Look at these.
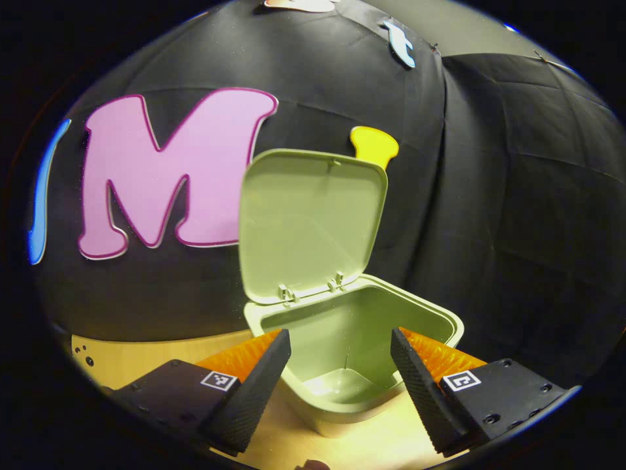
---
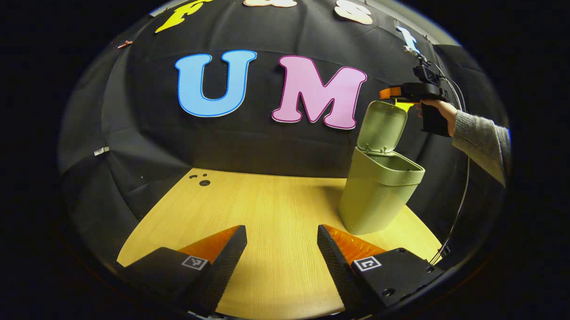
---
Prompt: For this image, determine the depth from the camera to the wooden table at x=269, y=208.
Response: The depth is 52.7 centimetres.

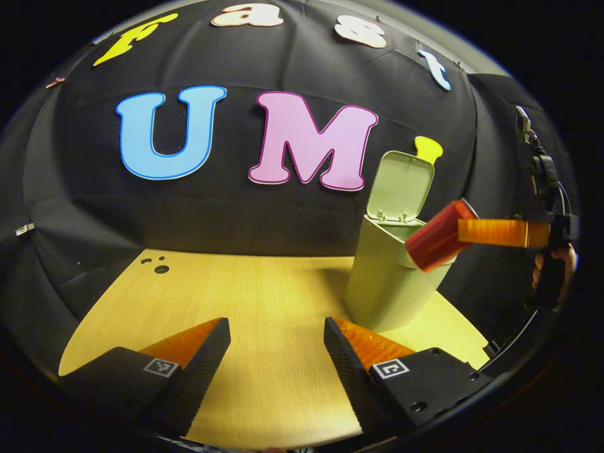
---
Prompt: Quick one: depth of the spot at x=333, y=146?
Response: 51.7 centimetres from the camera.

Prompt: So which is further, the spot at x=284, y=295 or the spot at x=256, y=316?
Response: The more distant is the spot at x=284, y=295.

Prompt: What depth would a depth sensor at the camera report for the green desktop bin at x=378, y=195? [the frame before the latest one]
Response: 33.7 centimetres.

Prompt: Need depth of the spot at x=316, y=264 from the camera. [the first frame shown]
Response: Around 24.9 centimetres.

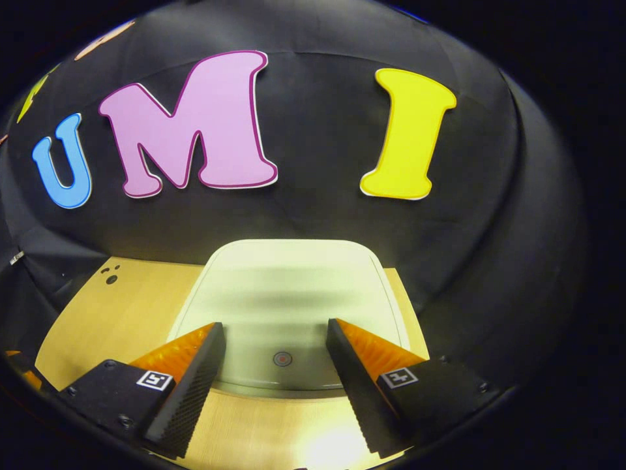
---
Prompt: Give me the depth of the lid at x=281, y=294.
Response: Its depth is about 18.6 centimetres.

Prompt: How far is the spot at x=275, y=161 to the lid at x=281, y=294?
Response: Approximately 25.1 centimetres.

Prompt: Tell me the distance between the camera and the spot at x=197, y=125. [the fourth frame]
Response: 26.0 centimetres or so.

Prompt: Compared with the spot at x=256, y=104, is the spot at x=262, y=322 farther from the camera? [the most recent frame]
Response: no

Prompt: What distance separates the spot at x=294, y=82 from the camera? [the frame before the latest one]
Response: The spot at x=294, y=82 sits about 39.9 centimetres away.

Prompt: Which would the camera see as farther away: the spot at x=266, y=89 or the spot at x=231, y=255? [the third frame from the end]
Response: Probably the spot at x=266, y=89.

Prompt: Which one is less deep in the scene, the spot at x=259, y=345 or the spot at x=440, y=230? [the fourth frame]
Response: The spot at x=259, y=345 sits closer.

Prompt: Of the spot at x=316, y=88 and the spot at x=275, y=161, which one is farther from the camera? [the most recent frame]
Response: I'd go with the spot at x=275, y=161.

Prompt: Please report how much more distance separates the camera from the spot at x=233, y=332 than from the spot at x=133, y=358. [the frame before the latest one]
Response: My estimate is 32.9 centimetres.

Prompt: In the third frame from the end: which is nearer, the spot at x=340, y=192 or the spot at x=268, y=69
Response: The spot at x=268, y=69 is the nearer one.

